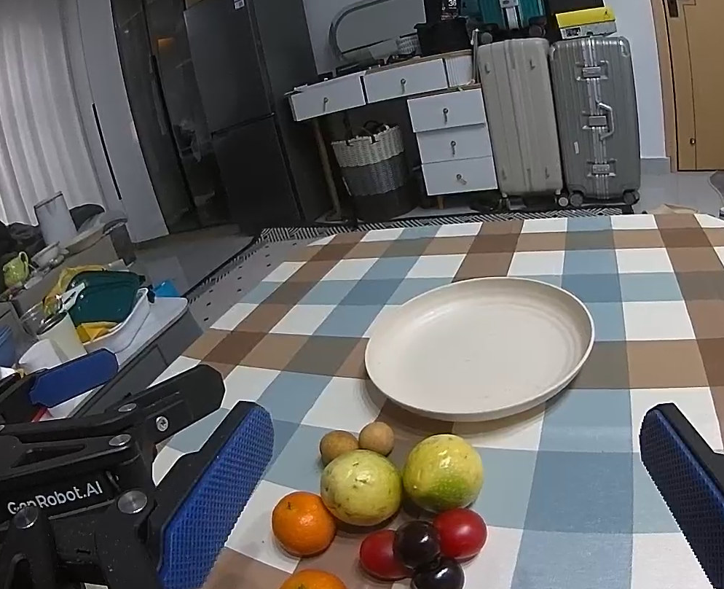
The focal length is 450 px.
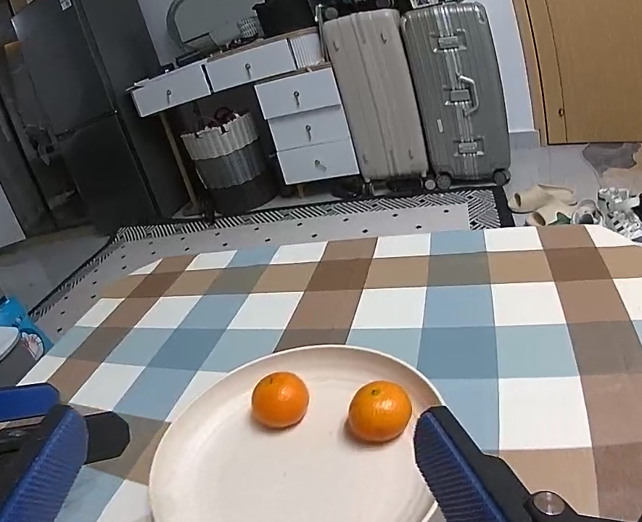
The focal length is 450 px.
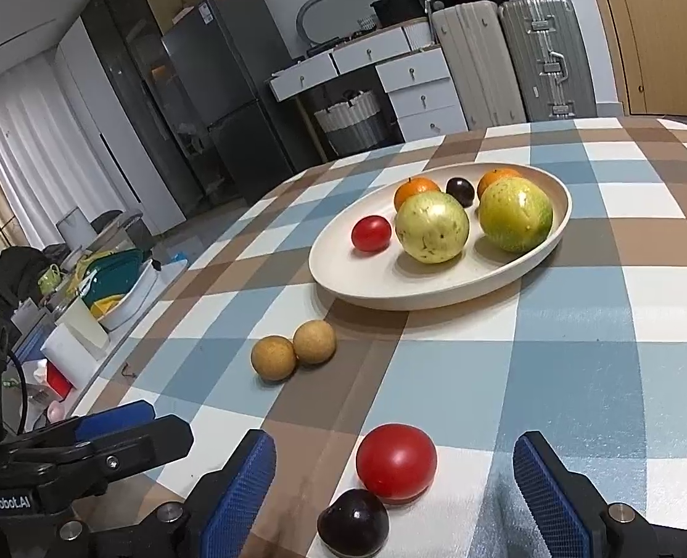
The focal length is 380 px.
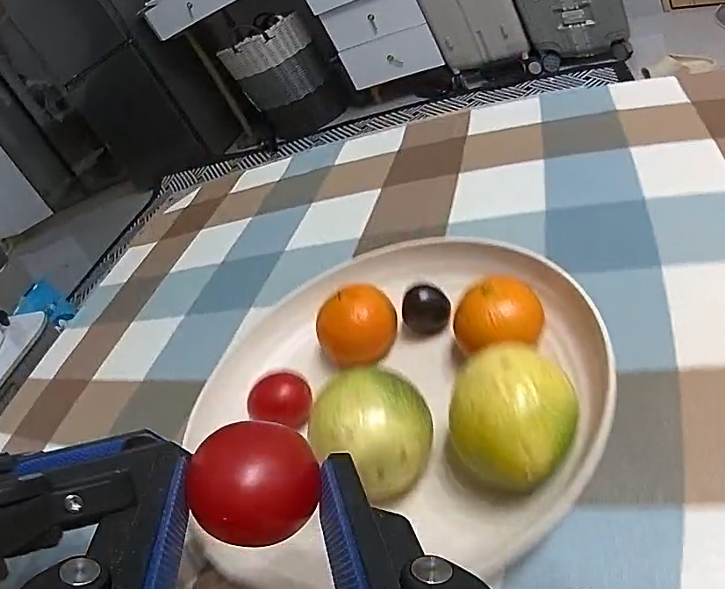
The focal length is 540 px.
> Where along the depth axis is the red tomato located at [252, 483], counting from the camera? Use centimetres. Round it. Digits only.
12
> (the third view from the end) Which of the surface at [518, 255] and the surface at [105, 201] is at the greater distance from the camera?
surface at [105, 201]
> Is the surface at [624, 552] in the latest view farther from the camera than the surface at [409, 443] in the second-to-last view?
Yes
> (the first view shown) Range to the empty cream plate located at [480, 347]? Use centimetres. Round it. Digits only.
44
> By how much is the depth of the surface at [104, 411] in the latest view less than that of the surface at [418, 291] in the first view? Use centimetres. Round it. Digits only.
21
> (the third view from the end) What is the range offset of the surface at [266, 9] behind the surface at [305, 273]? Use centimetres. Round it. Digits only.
152
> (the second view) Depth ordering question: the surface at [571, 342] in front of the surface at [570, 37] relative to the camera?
Yes
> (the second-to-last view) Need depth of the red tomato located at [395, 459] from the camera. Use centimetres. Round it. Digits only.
14
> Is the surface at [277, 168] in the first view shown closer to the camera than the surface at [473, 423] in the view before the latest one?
No
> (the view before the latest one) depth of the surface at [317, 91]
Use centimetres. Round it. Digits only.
263
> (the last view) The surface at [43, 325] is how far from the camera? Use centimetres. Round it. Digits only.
91
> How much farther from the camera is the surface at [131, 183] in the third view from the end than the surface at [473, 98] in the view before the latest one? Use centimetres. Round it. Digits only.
80
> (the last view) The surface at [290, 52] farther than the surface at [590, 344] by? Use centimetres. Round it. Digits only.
208
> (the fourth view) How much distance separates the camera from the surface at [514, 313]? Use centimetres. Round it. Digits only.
25
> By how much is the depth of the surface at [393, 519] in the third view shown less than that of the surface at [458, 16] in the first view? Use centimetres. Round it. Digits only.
194
